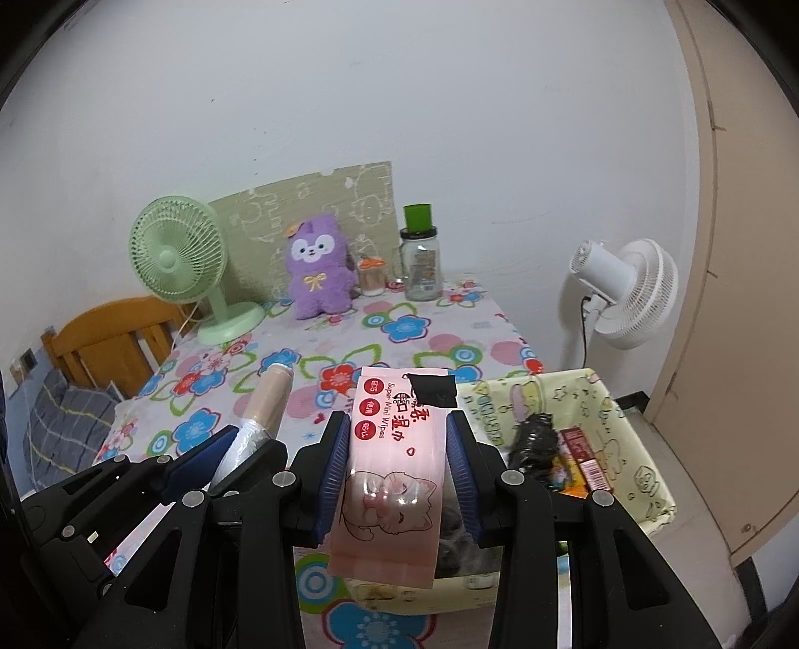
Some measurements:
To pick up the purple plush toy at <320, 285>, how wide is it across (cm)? About 11.8 centimetres, judging by the image.
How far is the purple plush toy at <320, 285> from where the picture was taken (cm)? Around 57.8 centimetres.
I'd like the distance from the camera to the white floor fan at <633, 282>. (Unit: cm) I'd estimate 54.3 centimetres.
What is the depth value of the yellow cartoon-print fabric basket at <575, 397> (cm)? The camera is 23.8 centimetres from the yellow cartoon-print fabric basket at <575, 397>.
